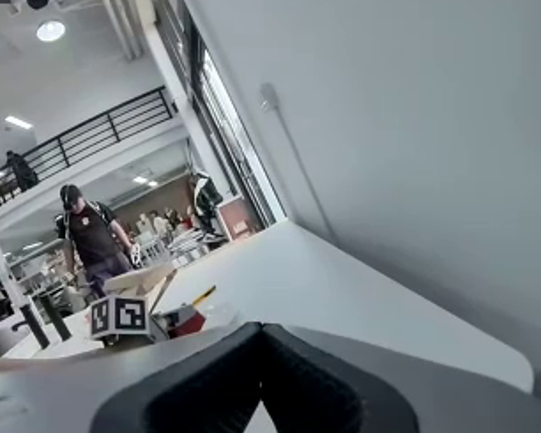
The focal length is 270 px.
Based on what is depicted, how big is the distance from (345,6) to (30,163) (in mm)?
7662

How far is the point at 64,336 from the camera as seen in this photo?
791 mm

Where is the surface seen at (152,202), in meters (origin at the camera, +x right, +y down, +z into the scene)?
(-2.919, -0.324, 6.254)

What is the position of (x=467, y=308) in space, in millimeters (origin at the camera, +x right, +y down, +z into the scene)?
(431, 208, 505)

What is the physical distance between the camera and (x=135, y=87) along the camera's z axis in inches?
215.64

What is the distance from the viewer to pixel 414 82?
38.8 centimetres

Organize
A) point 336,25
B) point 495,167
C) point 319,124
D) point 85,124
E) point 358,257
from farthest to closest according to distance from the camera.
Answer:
point 85,124 → point 358,257 → point 319,124 → point 336,25 → point 495,167

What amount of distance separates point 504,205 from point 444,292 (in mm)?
290

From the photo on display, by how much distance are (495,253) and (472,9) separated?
15.18 inches

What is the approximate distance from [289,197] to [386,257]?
62.6cm

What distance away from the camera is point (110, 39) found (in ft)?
16.169

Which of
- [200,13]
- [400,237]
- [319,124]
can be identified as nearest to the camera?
[400,237]

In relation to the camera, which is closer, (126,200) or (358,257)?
(358,257)

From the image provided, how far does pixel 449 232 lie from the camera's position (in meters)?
0.476

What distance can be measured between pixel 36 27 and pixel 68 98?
1.808 m

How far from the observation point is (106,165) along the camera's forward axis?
544.0 centimetres

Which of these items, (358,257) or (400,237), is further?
(358,257)

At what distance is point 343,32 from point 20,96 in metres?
7.667

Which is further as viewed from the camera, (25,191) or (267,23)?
(25,191)

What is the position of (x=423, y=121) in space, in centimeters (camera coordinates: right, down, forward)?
(27.0, -16.2, 41.5)

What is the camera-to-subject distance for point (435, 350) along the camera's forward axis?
28.0 cm

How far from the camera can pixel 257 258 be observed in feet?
3.105

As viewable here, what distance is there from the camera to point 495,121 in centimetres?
29.8
